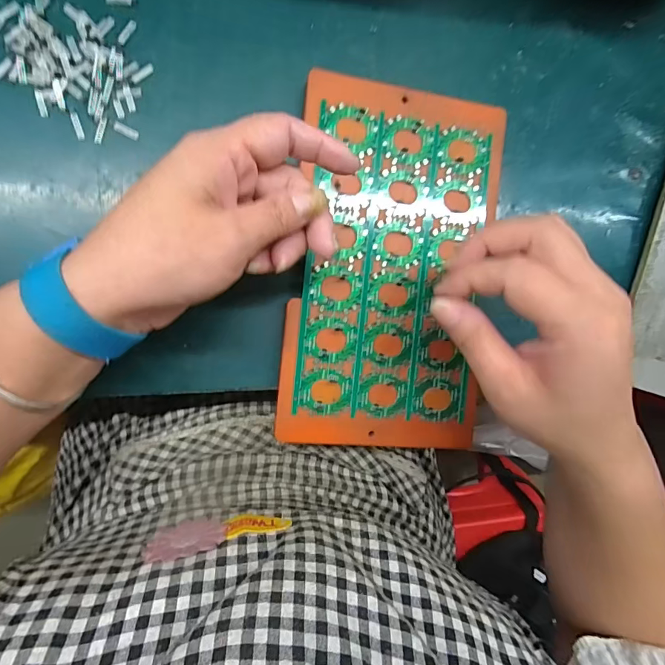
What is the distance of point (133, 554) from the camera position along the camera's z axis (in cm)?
20.4

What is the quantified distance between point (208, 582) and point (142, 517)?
0.253 feet

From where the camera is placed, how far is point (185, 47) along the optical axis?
0.261m

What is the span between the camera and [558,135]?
313 mm

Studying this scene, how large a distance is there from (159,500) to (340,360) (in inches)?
6.48

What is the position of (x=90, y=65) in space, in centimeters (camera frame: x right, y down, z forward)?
(-14.8, -16.3, 25.1)

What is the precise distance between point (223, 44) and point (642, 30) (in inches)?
12.53

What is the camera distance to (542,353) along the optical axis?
0.191 meters

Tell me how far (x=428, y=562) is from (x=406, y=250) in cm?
19.0

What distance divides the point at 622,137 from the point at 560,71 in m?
0.071

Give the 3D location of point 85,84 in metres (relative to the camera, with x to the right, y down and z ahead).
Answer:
(-0.151, -0.152, 0.251)

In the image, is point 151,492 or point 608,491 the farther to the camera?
point 151,492

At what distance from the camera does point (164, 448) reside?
313 mm

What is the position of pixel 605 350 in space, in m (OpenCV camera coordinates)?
(0.115, 0.008, 0.174)

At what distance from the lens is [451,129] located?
0.280 m

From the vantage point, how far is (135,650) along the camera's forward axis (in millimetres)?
161

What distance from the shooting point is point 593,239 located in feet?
1.060

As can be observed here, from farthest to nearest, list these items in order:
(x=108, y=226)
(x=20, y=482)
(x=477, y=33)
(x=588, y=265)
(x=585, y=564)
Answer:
(x=20, y=482) → (x=477, y=33) → (x=585, y=564) → (x=588, y=265) → (x=108, y=226)

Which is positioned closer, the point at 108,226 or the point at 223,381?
the point at 108,226

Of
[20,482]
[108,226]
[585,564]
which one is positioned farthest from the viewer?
[20,482]

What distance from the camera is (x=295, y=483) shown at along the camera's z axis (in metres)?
0.296

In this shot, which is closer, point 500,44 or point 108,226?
point 108,226

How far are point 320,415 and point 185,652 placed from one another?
5.60 inches
